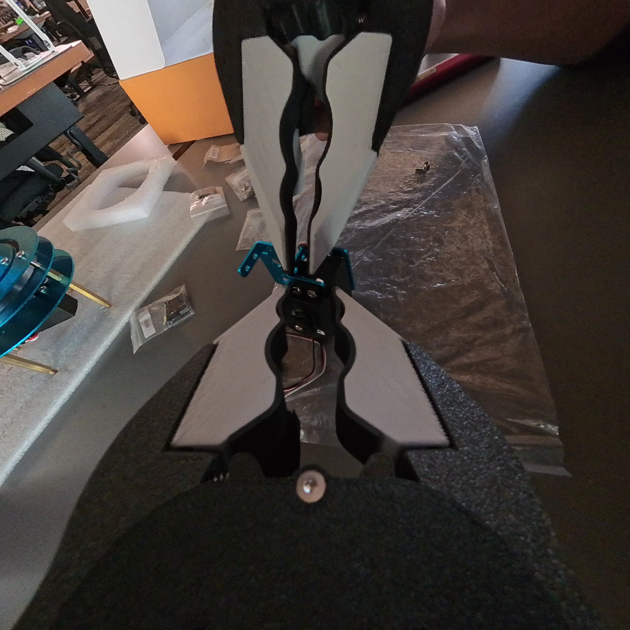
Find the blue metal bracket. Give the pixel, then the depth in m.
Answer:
(272, 265), 0.174 m

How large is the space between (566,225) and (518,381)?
0.12 metres

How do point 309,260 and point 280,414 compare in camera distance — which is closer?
point 280,414

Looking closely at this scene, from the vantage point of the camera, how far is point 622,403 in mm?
131

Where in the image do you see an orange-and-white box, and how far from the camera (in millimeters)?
[177, 85], 343 millimeters

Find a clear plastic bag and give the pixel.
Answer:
(443, 272)

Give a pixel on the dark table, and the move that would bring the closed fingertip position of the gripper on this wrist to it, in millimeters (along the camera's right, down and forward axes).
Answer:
[562,143], offset (208, -130, 69)

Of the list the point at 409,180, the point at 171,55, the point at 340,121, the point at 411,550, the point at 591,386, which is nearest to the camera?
the point at 411,550

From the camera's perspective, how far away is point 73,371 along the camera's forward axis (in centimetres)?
22.8

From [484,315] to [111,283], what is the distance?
341 millimetres

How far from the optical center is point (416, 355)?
9.0 centimetres

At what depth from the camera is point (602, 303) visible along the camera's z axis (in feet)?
0.51

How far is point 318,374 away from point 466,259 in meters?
0.14

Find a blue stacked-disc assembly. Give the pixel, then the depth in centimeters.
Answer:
(31, 289), 19.4 centimeters

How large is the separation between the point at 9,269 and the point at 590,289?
0.40m

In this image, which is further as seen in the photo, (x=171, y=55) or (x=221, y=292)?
(x=171, y=55)

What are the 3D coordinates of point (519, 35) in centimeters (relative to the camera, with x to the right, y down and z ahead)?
(17.1, -23.4, 22.1)

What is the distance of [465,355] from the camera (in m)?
0.16

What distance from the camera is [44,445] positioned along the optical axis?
204mm

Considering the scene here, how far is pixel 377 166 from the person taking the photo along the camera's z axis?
10.53 inches

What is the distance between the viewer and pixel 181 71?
1.074ft

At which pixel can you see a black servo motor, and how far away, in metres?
(306, 312), 0.154 metres

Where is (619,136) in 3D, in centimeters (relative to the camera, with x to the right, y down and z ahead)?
(24.3, -14.2, 21.1)
